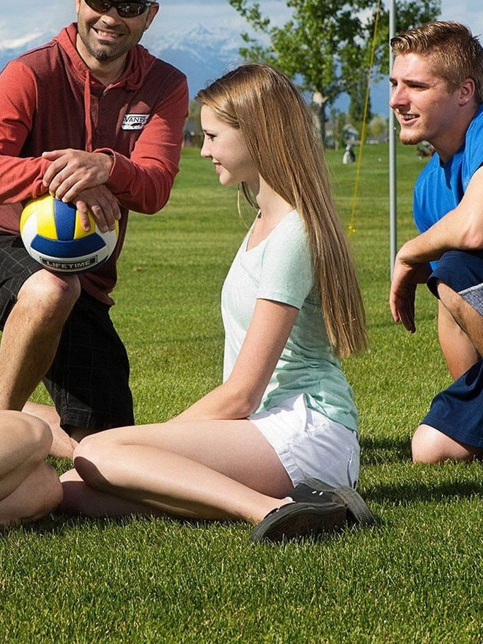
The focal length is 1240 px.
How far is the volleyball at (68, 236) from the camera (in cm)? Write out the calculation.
Opposite edges: (20, 216), (111, 255)
True span ~ 37.3 cm
Apparent span = sqrt((111 - 20)**2 + (255 - 216)**2) = 99 px
Distance from the camera = focal length * true span / apparent span = 1240 * 37.3 / 99 = 467.2 cm
